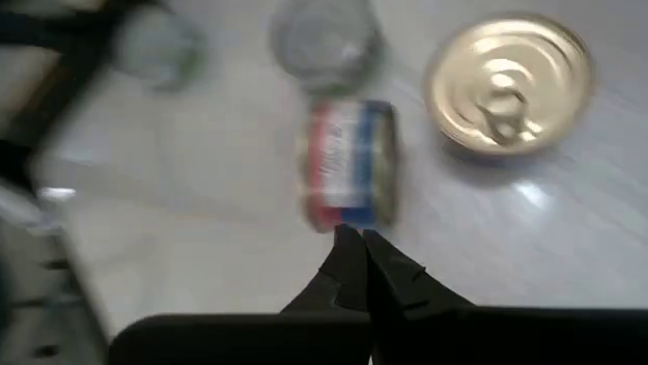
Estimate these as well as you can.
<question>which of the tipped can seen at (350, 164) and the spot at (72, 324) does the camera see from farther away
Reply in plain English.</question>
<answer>The spot at (72, 324) is deeper.</answer>
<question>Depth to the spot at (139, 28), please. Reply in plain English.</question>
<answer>Somewhere near 36 cm.</answer>
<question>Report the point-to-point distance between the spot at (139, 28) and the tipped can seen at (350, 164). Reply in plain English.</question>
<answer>That's roughly 32 cm.</answer>
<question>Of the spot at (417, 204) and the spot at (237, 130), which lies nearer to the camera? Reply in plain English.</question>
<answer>The nearer one is the spot at (417, 204).</answer>
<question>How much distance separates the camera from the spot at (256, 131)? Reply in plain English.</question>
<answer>Depth: 31 cm.</answer>
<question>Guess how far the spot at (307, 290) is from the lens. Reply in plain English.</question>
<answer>7 cm.</answer>
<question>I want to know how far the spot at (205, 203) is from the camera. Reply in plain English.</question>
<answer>31 cm, roughly.</answer>
